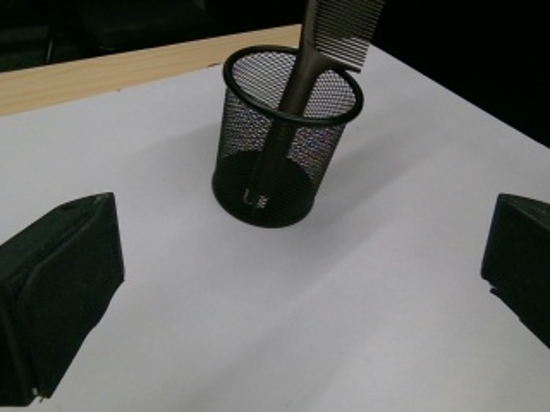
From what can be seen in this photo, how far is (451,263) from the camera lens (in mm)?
295

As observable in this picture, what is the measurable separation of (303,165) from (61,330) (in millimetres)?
186

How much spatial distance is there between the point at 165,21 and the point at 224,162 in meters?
0.869

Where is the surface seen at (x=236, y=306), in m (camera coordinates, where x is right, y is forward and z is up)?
(-0.024, 0.230, -0.062)

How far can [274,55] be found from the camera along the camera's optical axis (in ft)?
0.861

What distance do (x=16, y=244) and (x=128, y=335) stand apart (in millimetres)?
156

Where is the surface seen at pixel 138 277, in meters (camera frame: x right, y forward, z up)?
(-0.084, 0.229, -0.044)

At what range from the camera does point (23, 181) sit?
259mm

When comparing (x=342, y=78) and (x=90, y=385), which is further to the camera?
(x=342, y=78)

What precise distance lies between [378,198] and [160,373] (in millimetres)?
224

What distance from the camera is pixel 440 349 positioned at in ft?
0.789

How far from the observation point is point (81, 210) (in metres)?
0.081

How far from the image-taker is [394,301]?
0.847 feet

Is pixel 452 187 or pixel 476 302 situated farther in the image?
pixel 452 187

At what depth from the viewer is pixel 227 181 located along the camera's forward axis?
0.866 feet

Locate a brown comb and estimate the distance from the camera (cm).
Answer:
(339,26), 25.1 cm

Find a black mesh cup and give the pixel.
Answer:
(275, 146)

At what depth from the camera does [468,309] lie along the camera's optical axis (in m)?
0.267

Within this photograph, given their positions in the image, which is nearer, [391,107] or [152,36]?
[391,107]
